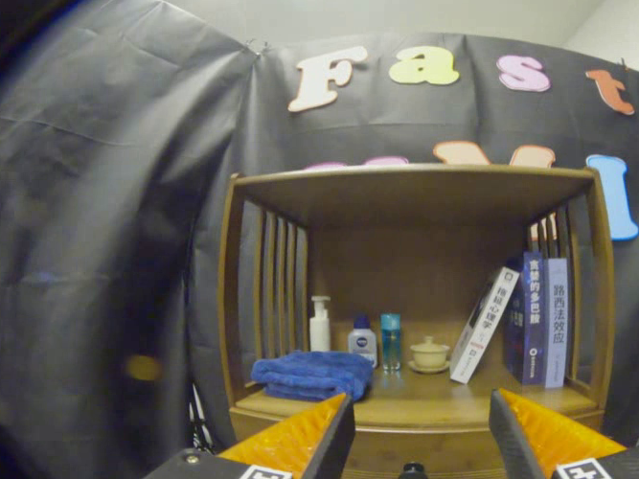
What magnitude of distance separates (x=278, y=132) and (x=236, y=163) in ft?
0.589

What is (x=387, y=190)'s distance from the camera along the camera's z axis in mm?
492

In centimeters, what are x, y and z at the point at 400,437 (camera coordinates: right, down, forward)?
(8.0, 27.6, 30.3)

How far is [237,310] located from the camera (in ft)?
1.492

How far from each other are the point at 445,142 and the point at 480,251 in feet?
1.255

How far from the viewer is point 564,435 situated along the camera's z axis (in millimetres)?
60

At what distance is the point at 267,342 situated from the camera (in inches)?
21.80

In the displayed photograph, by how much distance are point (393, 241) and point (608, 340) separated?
52.6cm

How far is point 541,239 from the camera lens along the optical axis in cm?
52.2

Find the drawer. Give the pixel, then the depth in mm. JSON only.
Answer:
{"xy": [415, 467], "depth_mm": 258}

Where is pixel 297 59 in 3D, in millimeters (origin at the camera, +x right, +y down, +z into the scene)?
(-165, -839, 1094)

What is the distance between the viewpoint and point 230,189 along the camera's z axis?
0.488 meters

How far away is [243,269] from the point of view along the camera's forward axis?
89.2 centimetres

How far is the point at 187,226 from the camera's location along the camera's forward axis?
874 millimetres

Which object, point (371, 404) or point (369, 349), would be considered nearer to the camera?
point (371, 404)

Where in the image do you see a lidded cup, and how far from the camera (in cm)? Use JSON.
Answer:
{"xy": [431, 353], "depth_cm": 53.1}

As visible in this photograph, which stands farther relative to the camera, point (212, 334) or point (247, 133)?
point (247, 133)

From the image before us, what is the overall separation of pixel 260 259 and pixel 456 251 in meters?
0.435

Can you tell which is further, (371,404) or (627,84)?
(627,84)

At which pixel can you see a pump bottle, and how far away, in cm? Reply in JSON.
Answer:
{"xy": [320, 323], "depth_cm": 64.7}
